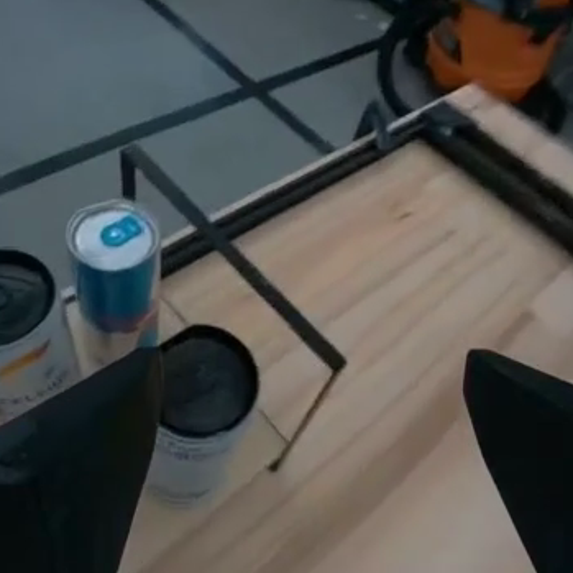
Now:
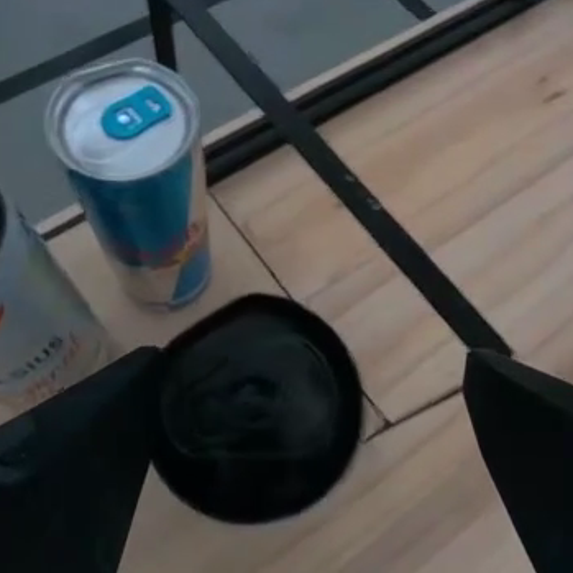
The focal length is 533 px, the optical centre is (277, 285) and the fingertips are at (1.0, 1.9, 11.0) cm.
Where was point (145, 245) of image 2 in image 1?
[118, 316]
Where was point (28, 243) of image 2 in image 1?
[61, 305]
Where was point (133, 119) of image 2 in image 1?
[120, 234]
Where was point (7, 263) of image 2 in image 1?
[54, 315]
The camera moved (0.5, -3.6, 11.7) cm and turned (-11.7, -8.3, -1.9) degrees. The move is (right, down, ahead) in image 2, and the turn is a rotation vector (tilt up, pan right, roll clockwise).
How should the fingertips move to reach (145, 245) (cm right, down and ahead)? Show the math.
Match in image 1: (118, 316)
Lens distortion: small
Corrected for the turn = (118, 316) rotated by (11.7, 8.3, 1.9) degrees = (199, 203)
Disparity in x = 199 - 145 = 54 px
Pixels from centre = 199 - 277 = -78 px
Depth = (focal length × move right - pixels from centre × move ahead) / disparity = (533 × 0.5 - (-78) × 11.7) / 54 = (266.5 - (-912.6)) / 54 = 1179.1 / 54 = 21.8 cm
Right of the camera = (x - centre x) × depth / focal length = (145 - 277) × 21.8 / 533 = -5.4 cm
Down from the camera = (y - centre y) × depth / focal length = (245 - 285) × 21.8 / 533 = -1.6 cm
From the fingertips = (right, down, depth) - fingertips = (-5.4, -1.6, 21.8) - (1.0, 1.9, 11.0) = (-6.4, -3.5, 10.8) cm
Between the fingers? no
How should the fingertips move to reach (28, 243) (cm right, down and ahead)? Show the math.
Match in image 1: (61, 305)
Lens distortion: small
Corrected for the turn = (61, 305) rotated by (11.7, 8.3, 1.9) degrees = (146, 191)
Disparity in x = 146 - 28 = 118 px
Pixels from centre = 146 - 277 = -131 px
Depth = (focal length × move right - pixels from centre × move ahead) / disparity = (533 × 0.5 - (-131) × 11.7) / 118 = (266.5 - (-1532.7)) / 118 = 1799.2 / 118 = 15.2 cm
Right of the camera = (x - centre x) × depth / focal length = (28 - 277) × 15.2 / 533 = -7.1 cm
Down from the camera = (y - centre y) × depth / focal length = (243 - 285) × 15.2 / 533 = -1.2 cm
From the fingertips = (right, down, depth) - fingertips = (-7.1, -1.2, 15.2) - (1.0, 1.9, 11.0) = (-8.1, -3.1, 4.2) cm
Between the fingers? no
